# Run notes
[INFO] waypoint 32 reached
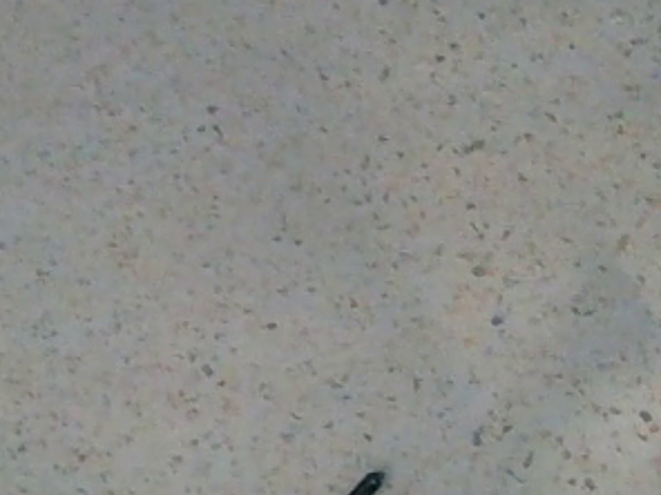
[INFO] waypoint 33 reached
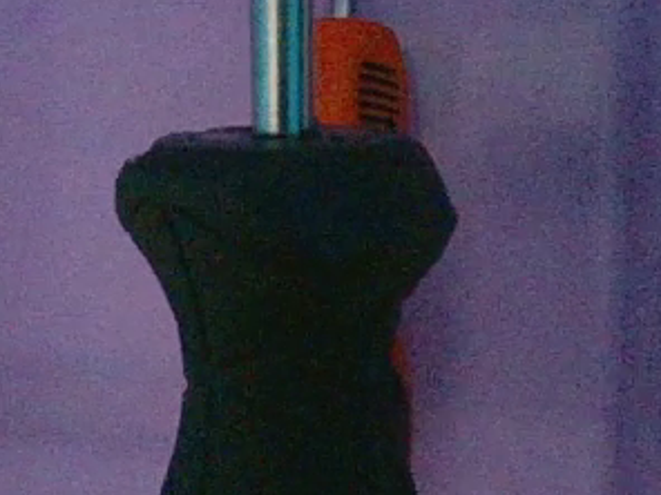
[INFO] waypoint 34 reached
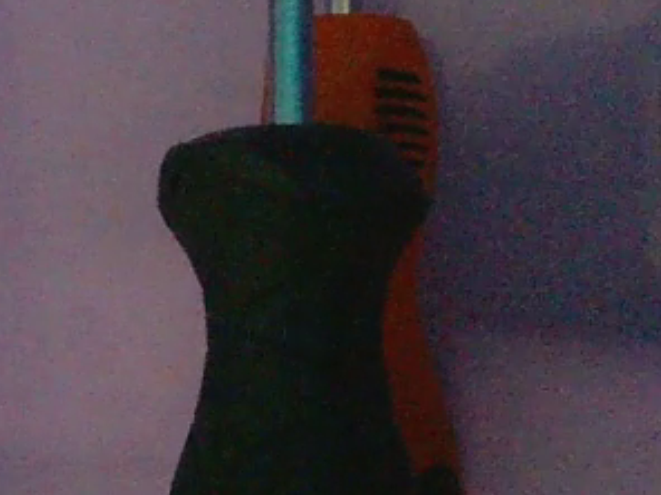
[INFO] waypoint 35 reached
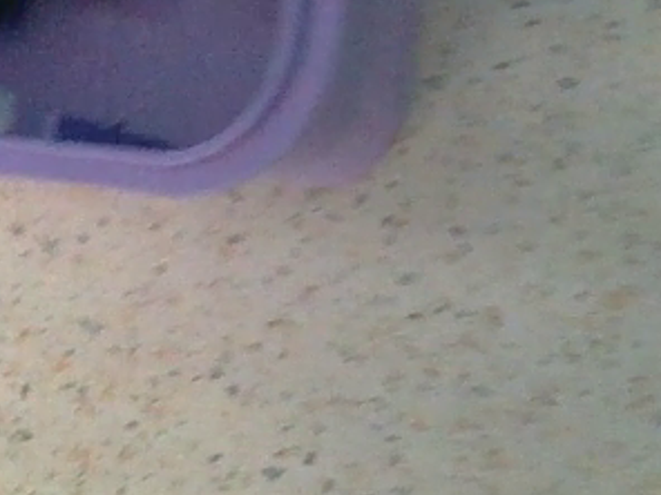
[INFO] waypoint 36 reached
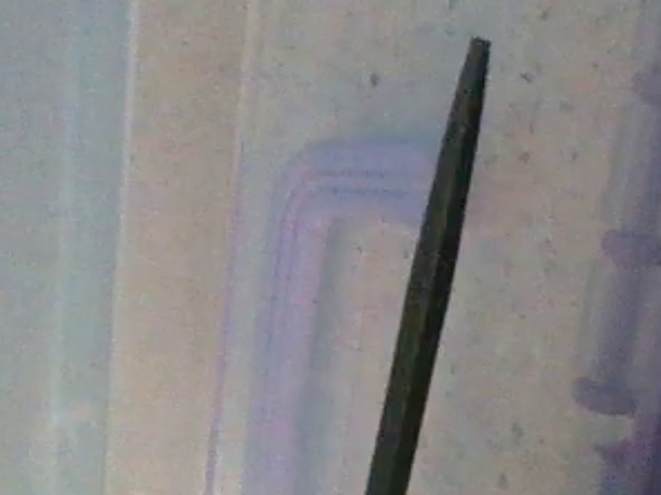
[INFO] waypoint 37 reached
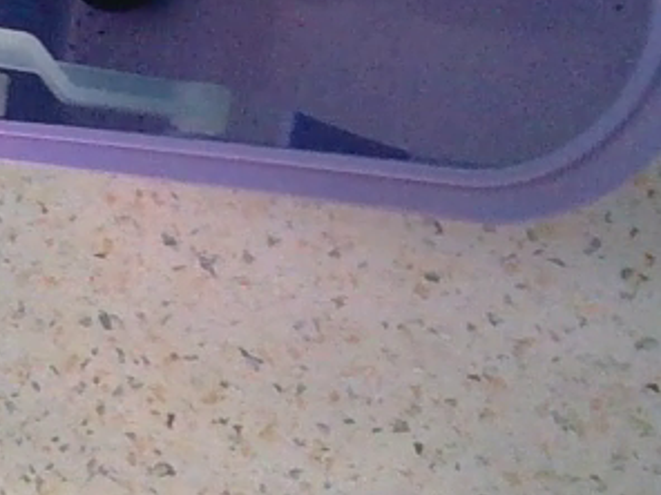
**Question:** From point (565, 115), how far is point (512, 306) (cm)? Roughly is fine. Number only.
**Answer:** 4

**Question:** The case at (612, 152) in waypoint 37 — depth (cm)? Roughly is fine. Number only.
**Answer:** 10

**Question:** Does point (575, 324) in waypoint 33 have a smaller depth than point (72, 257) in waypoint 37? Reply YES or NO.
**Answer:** YES

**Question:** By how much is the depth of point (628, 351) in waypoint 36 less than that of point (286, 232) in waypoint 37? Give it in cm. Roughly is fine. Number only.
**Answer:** 3

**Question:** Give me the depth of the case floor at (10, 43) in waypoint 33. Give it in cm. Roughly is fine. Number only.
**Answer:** 17

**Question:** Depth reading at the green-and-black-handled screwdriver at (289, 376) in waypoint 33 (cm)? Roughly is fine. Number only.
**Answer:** 7

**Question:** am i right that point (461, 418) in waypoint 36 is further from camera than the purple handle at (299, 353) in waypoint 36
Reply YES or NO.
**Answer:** NO

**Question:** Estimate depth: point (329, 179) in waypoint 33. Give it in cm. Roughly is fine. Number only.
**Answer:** 6

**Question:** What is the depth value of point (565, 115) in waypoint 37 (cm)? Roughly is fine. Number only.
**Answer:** 17

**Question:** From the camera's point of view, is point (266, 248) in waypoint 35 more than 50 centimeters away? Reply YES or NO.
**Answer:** NO

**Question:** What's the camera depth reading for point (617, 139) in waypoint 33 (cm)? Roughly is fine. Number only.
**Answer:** 15

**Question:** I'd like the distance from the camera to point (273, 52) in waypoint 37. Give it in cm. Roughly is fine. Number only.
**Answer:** 19

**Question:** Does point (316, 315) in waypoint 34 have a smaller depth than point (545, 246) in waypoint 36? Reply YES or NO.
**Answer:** YES

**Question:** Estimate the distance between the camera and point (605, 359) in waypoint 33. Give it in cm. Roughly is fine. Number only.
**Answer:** 15

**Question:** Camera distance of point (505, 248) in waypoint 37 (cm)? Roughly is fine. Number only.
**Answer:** 18

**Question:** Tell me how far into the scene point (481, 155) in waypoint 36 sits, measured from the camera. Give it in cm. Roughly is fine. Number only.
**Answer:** 19

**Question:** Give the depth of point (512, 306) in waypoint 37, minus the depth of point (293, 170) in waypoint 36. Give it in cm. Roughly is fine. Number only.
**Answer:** -6

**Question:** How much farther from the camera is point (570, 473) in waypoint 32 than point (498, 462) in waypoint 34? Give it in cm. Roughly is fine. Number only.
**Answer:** 12

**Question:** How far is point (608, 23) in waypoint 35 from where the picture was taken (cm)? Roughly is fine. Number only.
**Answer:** 18

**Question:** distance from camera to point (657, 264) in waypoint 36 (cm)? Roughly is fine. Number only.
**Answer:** 16

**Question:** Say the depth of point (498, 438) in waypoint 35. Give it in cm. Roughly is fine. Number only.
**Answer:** 18

